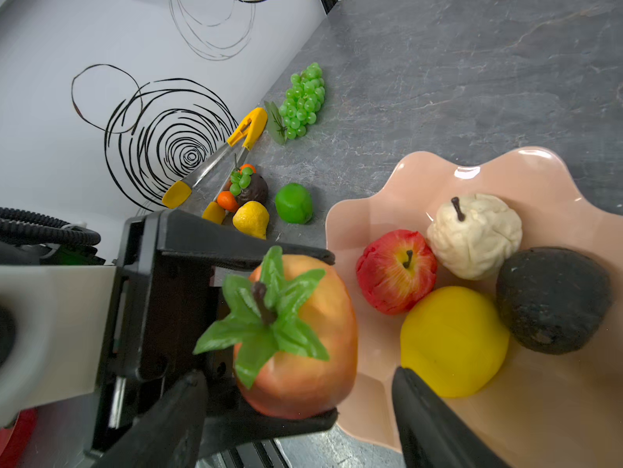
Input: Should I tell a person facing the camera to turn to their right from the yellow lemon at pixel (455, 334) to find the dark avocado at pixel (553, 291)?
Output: No
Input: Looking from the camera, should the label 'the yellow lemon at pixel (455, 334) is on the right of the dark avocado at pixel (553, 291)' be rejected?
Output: Yes
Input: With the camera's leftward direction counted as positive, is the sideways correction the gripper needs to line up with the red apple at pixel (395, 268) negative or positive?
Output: Negative
